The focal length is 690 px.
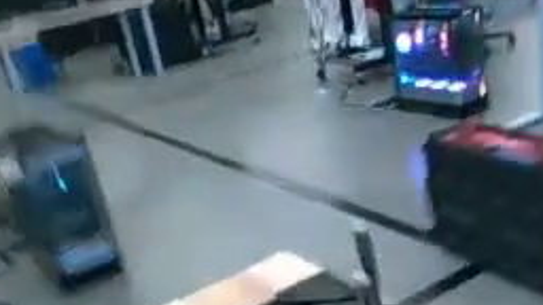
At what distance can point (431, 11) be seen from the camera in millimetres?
3436

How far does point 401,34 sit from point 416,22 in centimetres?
10.7

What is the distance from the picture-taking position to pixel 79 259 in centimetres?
239.0

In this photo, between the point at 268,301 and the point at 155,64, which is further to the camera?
the point at 155,64

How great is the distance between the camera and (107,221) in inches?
97.29

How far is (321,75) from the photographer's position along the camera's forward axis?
15.152ft

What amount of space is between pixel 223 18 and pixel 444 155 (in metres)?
3.690

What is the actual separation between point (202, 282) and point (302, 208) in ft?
1.940

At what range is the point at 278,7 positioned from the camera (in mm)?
5636

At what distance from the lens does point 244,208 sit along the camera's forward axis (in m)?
2.802

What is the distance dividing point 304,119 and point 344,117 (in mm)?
229

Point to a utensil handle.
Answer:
[368,293]

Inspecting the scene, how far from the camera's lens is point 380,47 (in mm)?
4321

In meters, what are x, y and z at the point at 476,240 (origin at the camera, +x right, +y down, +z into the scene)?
(0.590, 0.253, 1.935)

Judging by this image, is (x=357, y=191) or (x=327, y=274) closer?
(x=327, y=274)

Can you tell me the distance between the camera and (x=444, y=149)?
6.375 ft

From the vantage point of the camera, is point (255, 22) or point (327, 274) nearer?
point (327, 274)

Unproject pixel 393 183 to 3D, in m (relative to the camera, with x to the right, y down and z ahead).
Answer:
(0.496, 0.126, 2.759)
